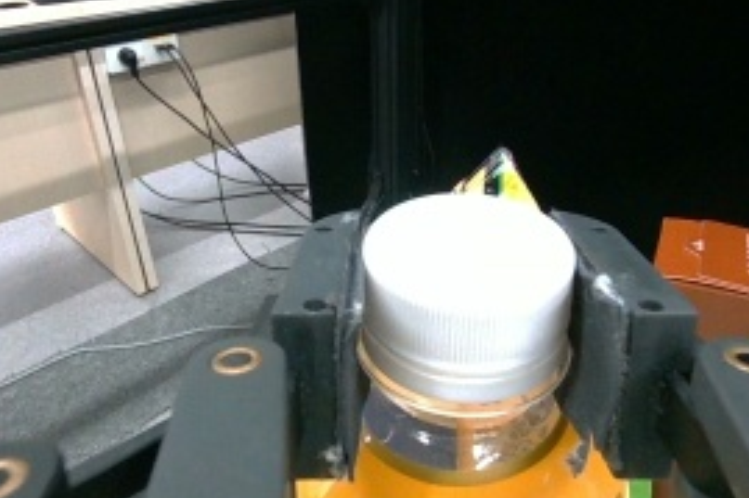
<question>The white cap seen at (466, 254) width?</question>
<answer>roughly 28 mm</answer>
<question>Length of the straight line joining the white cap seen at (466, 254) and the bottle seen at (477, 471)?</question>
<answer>roughly 30 mm</answer>
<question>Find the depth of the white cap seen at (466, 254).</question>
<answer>roughly 85 mm</answer>
